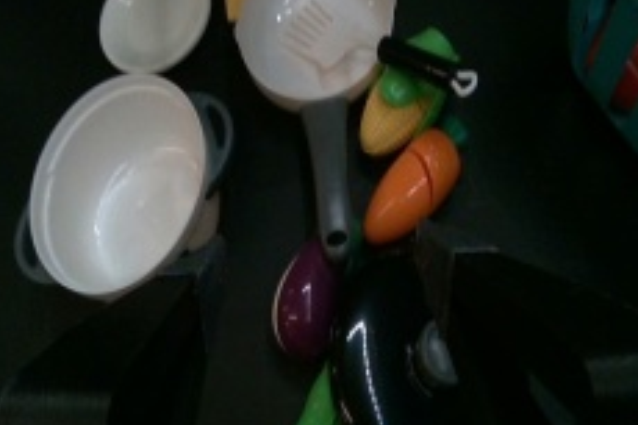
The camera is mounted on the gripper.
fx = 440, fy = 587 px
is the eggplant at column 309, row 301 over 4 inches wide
No

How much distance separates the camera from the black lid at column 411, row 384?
About 9.1 inches

